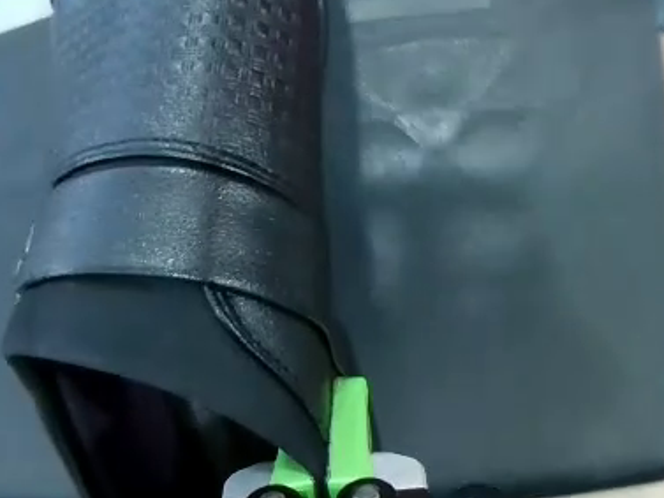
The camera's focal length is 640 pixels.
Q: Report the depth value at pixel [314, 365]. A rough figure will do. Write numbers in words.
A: Twelve centimetres
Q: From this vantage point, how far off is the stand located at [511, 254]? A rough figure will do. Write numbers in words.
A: Twenty-six centimetres
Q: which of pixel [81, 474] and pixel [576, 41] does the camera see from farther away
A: Pixel [576, 41]
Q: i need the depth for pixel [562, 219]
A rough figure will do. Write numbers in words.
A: Twenty-six centimetres
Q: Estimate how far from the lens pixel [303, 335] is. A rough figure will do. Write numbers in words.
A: Twelve centimetres
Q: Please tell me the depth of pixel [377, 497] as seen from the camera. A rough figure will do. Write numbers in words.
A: Eleven centimetres
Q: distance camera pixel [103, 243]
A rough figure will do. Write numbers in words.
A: Eleven centimetres
